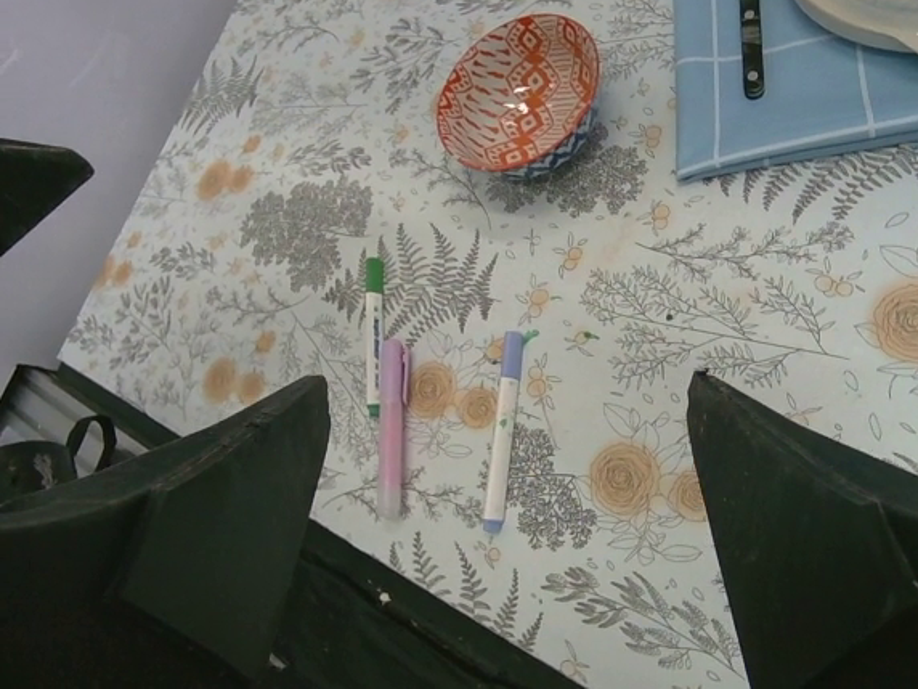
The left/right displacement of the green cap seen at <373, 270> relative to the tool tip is 0.108 meters left.
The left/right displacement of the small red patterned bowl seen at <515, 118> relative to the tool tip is 0.001 meters right.
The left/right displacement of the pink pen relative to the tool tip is 0.080 meters left.
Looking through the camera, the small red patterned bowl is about 0.457 meters away.
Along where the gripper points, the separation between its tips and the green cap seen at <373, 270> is 0.252 meters.
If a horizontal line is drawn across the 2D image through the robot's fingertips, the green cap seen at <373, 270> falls above it.
